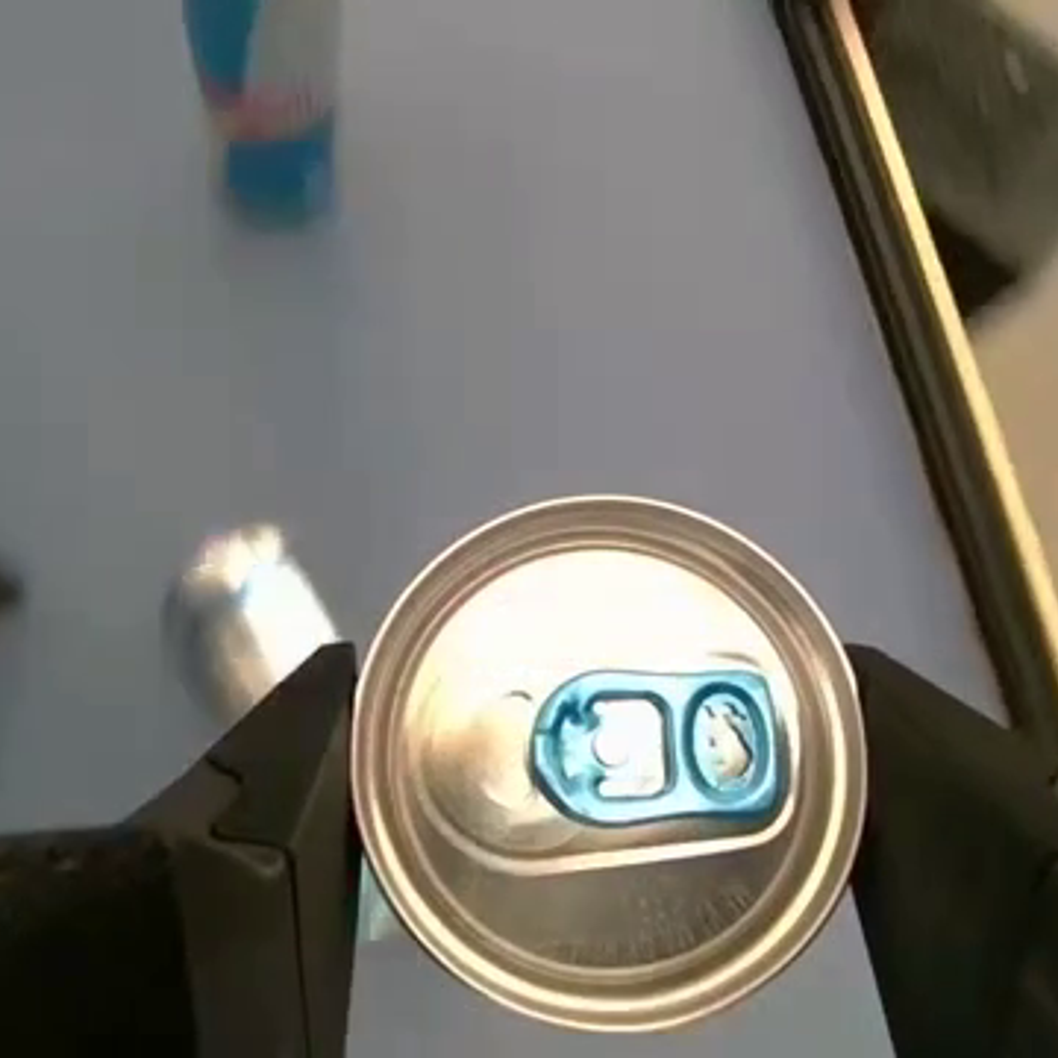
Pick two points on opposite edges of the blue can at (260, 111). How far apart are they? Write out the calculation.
Physical size ≈ 4.5 cm
Edge pixels: (210, 111), (333, 111)
Size in the image = 333 - 210 = 123 px
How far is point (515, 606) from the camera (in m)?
0.101
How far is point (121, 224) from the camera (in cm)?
40.1
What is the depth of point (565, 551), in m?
0.103
